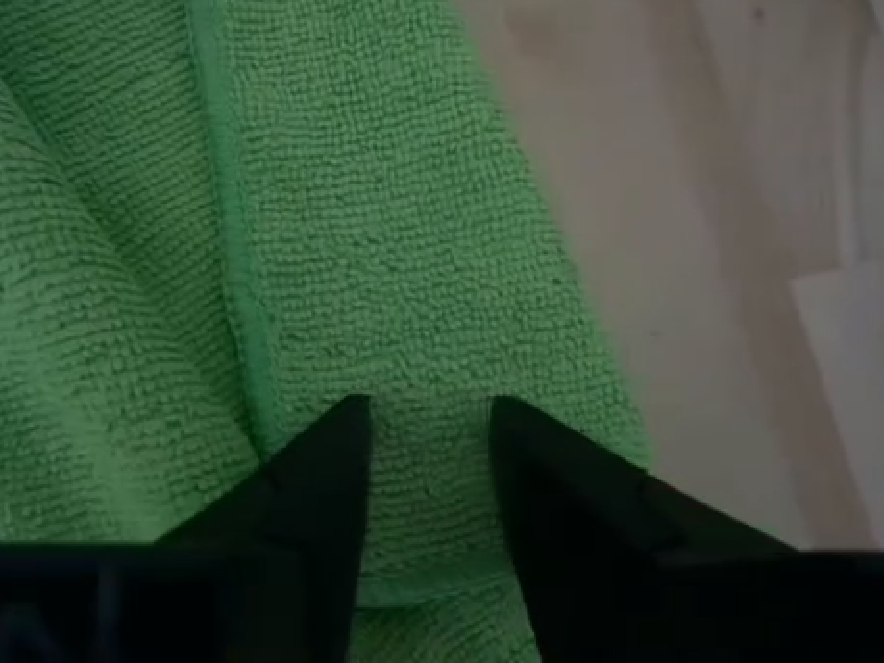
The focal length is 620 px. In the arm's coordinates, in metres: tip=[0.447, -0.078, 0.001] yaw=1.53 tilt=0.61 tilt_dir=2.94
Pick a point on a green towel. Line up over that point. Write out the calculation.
Green towel: pixel (156, 220)
Going straight down, the gripper lands at: (440, 432)
Error right in the picture ≈ -0.053 m
Error up in the picture ≈ 0.039 m
Picture right, in the arm's axes = (cos(yaw), sin(yaw)) = (cos(1.53), sin(1.53)) = (0.041, 0.999)
Picture up, in the arm's axes = (-sin(yaw), cos(yaw)) = (-0.999, 0.041)
Move = error right × picture right + error up × picture up = -0.053 × (0.041, 0.999) + 0.039 × (-0.999, 0.041) = (-0.041, -0.051) m
Goal = tip + move = (0.447, -0.078) + (-0.041, -0.051) = (0.406, -0.129) m
Distance to move = √((-0.041)² + (-0.051)²) = 0.065 m
Lined up before the move (within 0.02 m)? 0.065 ≥ 0.02, so no
